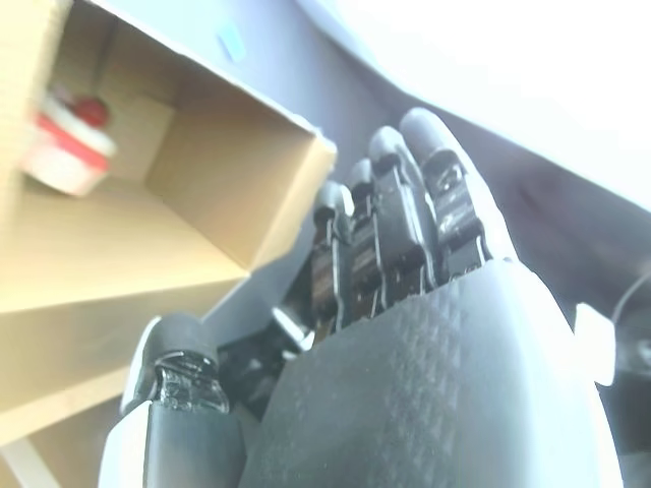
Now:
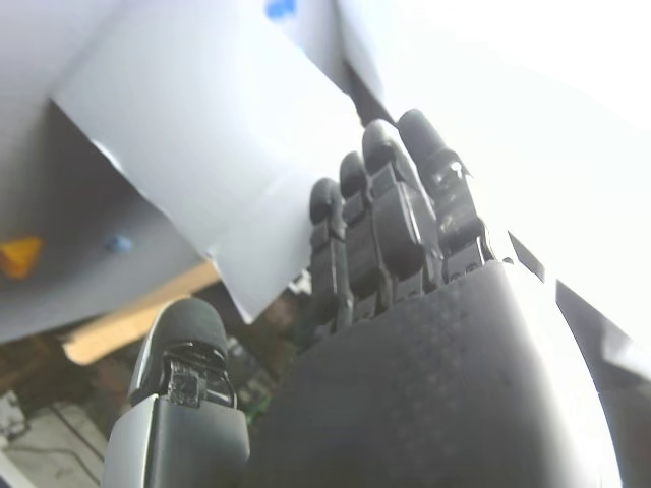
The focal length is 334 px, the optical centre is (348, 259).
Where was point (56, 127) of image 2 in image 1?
out of view
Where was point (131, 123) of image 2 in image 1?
out of view
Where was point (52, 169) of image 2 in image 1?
out of view
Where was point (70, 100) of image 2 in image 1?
out of view
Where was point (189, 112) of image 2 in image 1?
out of view
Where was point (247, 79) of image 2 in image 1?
out of view
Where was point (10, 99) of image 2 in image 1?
out of view
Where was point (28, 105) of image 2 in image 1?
out of view
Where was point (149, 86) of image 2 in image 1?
out of view
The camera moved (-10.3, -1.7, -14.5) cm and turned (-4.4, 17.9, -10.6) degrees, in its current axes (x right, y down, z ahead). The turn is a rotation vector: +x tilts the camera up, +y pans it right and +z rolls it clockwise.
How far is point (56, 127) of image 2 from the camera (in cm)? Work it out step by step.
Same point in image 1: out of view, so can't triangulate
Estimated depth ~ 25.8 cm
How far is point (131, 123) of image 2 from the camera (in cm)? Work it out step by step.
Same point in image 1: out of view, so can't triangulate
Estimated depth ~ 22.6 cm
